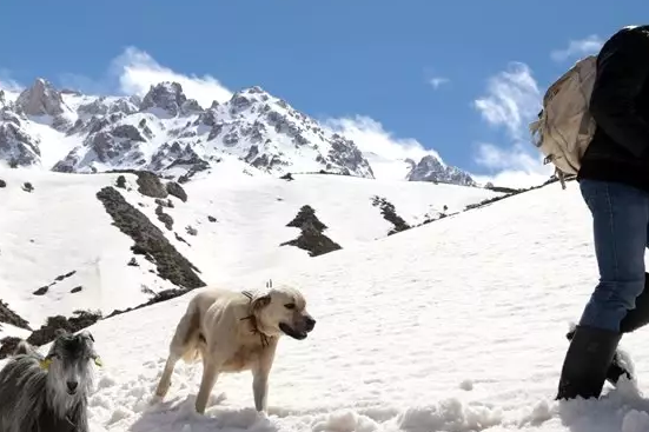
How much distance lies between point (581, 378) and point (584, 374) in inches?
2.1

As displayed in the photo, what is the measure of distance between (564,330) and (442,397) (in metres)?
3.26

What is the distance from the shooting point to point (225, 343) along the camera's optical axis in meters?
8.68

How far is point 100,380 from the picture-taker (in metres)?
11.8

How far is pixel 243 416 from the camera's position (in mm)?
8348

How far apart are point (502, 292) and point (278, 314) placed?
6.92m

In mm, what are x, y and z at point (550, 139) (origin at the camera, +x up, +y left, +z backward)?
(635, -1891, -6001)

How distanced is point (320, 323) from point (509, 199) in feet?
60.7

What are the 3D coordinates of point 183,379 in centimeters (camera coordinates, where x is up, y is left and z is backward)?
(-257, 220, -1133)

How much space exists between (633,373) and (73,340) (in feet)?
16.8

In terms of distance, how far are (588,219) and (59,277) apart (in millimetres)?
55354

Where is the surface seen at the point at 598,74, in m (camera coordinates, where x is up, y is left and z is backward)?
(1.06, -2.07, -5.42)

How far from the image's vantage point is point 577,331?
19.3 feet

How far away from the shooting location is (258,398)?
8.52 meters

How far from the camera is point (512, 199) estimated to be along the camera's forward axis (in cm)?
3091

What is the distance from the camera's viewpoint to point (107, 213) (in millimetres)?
80281

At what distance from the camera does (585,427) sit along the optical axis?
5605mm

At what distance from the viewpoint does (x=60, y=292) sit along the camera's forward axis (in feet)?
206
